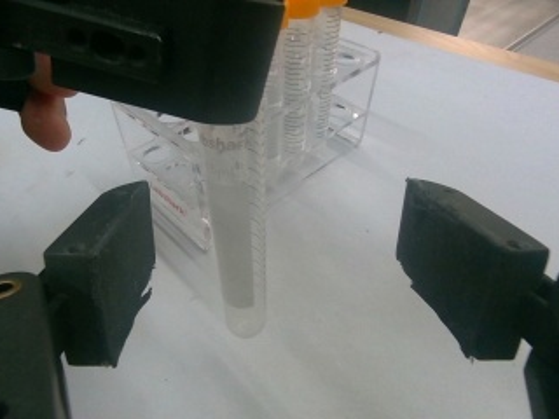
Would you say the tube at [238, 236] or the spot at [233, 398] is farther from the camera?
The spot at [233, 398]
Tell me how far into the scene the spot at [210, 84] sits, measured from the camera. (Unit: cm)
~6.6 centimeters
camera to the spot at [462, 219] distance pls
(Unit: cm)
~8.1 centimeters
How far from the camera would you say the spot at [207, 250] is in cm?
~22.6 centimeters
Nearer to camera: the spot at [292, 86], or the spot at [530, 84]?
The spot at [292, 86]
What's the distance between the tube at [238, 236] and the spot at [215, 140] in cm?
~3.3 centimeters
What's the z-distance of the spot at [215, 140] from the camera in cm?
~8.5 centimeters
Measure how far the spot at [530, 84] and the spot at [210, 84] are from each other. (Unit: cm)
~40.9 centimeters
